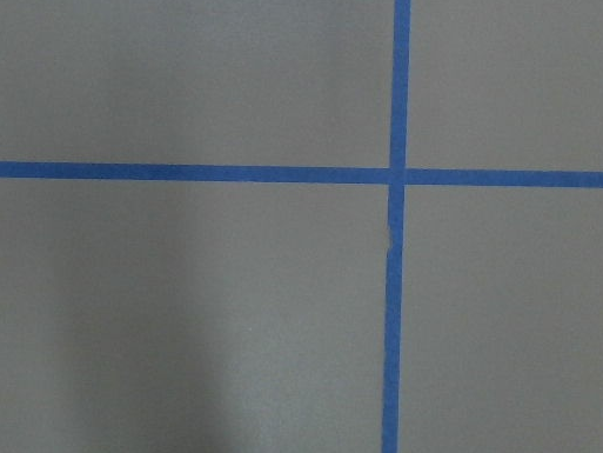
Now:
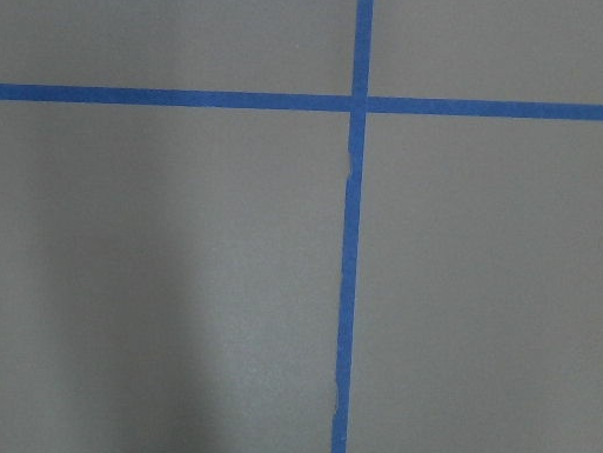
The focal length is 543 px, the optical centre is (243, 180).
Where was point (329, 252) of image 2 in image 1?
[371, 330]
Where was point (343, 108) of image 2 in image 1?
[381, 181]
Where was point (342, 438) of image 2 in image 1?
out of view
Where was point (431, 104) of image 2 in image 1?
[471, 175]
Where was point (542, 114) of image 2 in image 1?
[585, 184]
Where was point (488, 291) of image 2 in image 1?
[538, 368]
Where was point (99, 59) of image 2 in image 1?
[132, 136]
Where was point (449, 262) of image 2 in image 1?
[496, 339]
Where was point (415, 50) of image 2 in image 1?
[452, 121]
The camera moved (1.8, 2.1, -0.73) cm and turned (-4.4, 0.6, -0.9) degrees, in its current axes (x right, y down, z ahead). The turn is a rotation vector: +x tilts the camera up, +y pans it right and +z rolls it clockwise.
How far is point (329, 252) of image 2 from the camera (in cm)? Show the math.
Same point in image 1: (371, 330)
Lens distortion: small
With the camera's turn undone = (371, 330) rotated by (4.4, -0.6, 0.9) degrees = (361, 288)
Disparity in y = 288 - 252 = 36 px
Pixels from centre = 288 - 180 = 108 px
Depth = (focal length * move down - pixels from centre * move ahead) / disparity = (543 * 2.1 - 108 * (-0.73)) / 36 = (1140.3 - (-78.84)) / 36 = 1219.14 / 36 = 33.9 cm
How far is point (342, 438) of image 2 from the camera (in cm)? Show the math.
Same point in image 1: out of view, so can't triangulate
Estimated depth ≈ 36.1 cm
